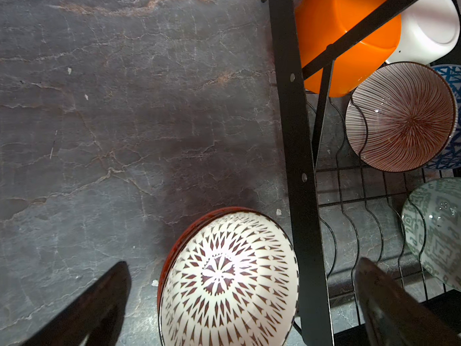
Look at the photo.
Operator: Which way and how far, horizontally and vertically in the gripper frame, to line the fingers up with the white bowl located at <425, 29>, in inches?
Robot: 8.9in to the right; 3.1in up
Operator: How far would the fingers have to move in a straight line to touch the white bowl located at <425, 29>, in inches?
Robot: 13.5in
